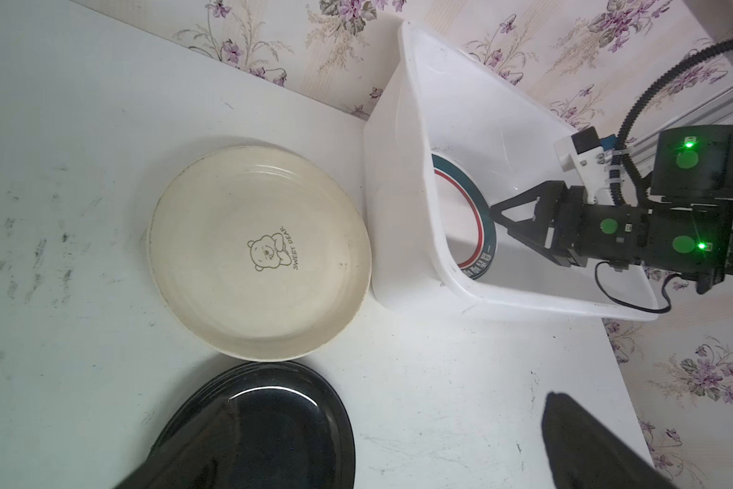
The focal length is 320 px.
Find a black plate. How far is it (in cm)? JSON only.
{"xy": [294, 468], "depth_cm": 25.4}
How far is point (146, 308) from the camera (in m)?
0.245
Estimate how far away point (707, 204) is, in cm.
27.5
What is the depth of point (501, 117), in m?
0.496
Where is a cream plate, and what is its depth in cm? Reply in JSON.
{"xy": [260, 250], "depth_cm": 30.9}
